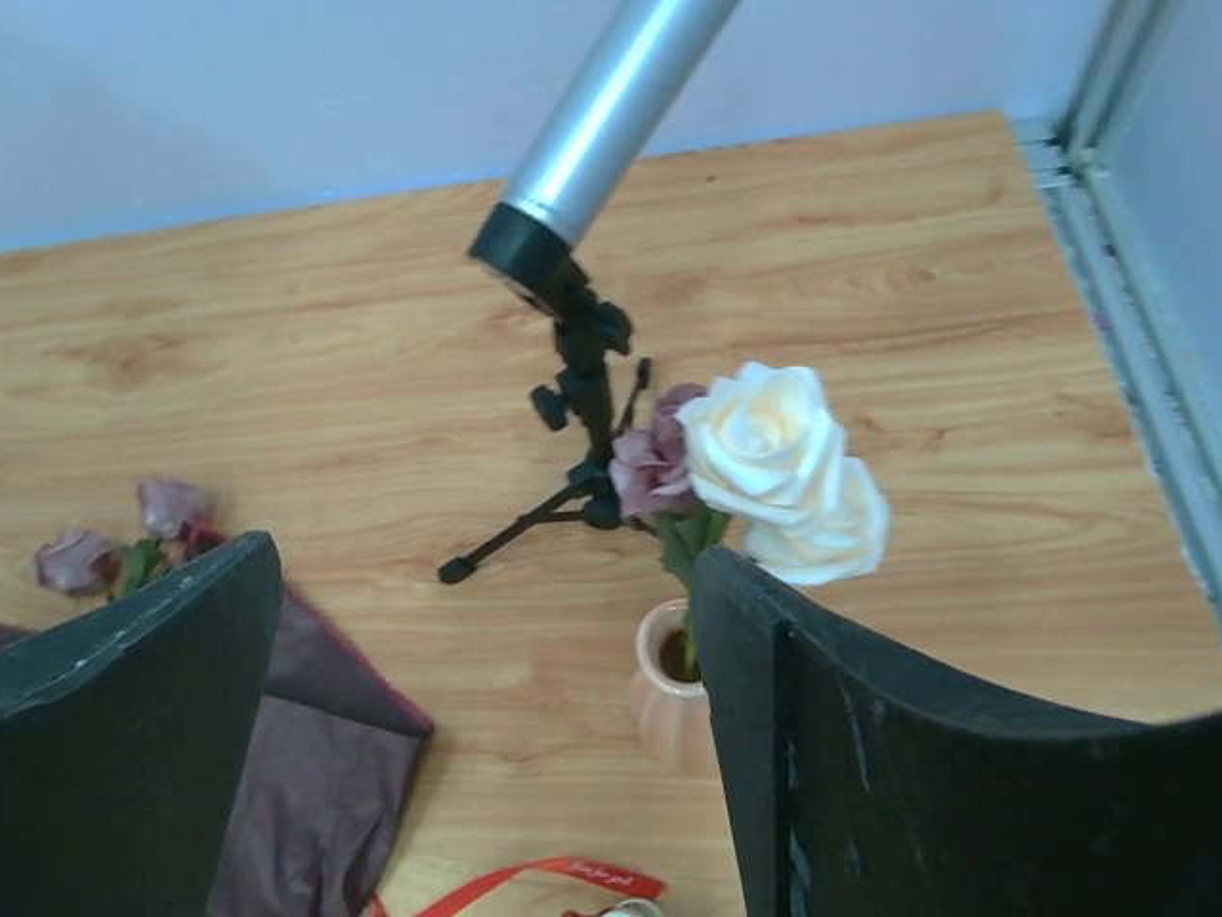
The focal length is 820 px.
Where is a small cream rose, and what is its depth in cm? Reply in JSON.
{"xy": [768, 438], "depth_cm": 22.1}
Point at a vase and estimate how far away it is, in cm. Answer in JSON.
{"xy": [667, 702], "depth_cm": 33.0}
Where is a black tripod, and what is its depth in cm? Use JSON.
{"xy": [587, 319], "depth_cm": 31.6}
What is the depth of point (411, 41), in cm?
58.0
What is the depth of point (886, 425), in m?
0.488
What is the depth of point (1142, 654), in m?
0.398
